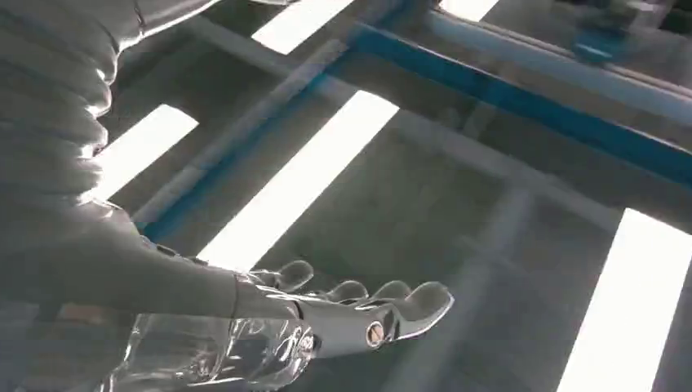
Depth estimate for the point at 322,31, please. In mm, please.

The depth is 2505 mm.

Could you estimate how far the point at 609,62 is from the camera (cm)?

186.5 cm, roughly.

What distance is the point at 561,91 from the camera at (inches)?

Depth: 78.7 in.

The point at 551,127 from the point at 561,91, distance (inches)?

About 8.1 in.

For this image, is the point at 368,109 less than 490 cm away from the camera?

Yes

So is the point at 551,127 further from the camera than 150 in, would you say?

No

